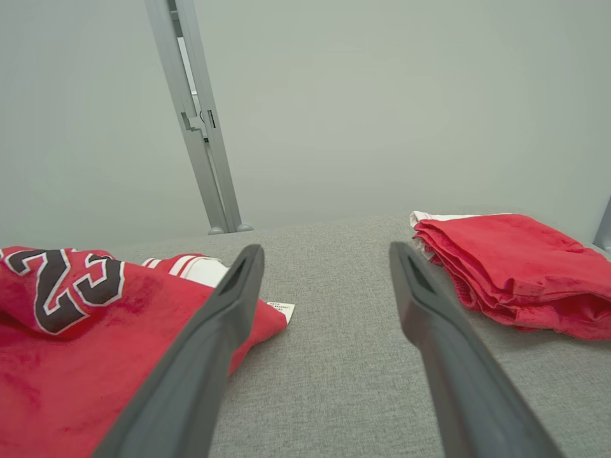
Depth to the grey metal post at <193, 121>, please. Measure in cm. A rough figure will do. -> Close to 65cm.
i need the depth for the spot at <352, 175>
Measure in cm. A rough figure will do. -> Maybe 71cm.
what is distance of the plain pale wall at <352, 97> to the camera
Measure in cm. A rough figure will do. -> 63cm, roughly.
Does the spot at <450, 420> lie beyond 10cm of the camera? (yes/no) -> no
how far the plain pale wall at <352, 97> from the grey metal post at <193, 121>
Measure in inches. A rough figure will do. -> 13in
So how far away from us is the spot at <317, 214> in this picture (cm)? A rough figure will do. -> 75cm.
